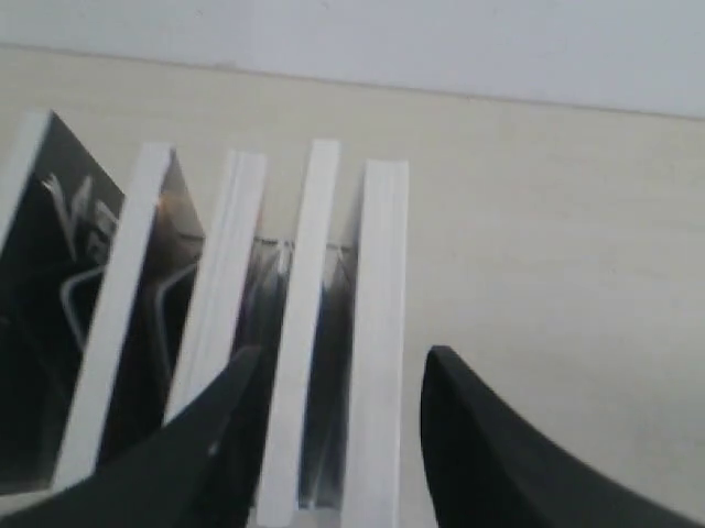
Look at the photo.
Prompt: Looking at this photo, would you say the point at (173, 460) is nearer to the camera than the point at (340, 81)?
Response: yes

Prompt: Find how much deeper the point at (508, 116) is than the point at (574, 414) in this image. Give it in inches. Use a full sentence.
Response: From the camera, the point at (508, 116) is more distant than the point at (574, 414) by 3.6 inches.

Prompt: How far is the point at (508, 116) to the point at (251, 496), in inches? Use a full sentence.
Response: Measured in 3D, the distance from the point at (508, 116) to the point at (251, 496) is 17.5 inches.

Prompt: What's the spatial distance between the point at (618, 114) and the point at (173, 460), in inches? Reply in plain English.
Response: Straight-line distance, the point at (618, 114) to the point at (173, 460): 20.4 inches.

